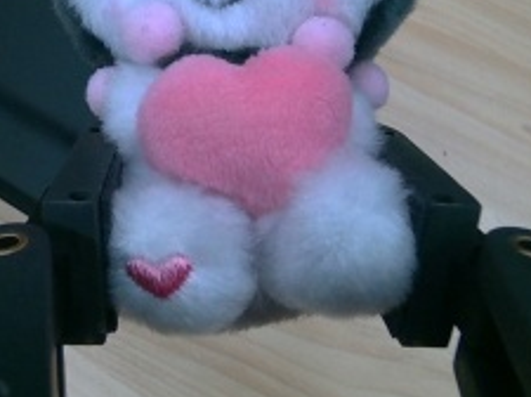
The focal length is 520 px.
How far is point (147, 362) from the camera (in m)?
0.272
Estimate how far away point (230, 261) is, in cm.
7.6
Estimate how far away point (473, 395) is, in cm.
6.8
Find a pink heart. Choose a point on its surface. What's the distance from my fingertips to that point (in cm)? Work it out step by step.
Where the fingertips would meet: pixel (235, 169), depth ≈ 11.2 cm
Pink heart: pixel (241, 124), depth ≈ 7.6 cm
Forward = object depth - fingertip depth = 7.6 - 11.2 = -3.6 cm
Right of the fingertips ≈ -0.2 cm
Down from the fingertips ≈ -0.9 cm
Straight-line distance = sqrt(forward^2 + right^2 + down^2) = sqrt((-3.6)^2 + (-0.2)^2 + (-0.9)^2) = 3.7 cm
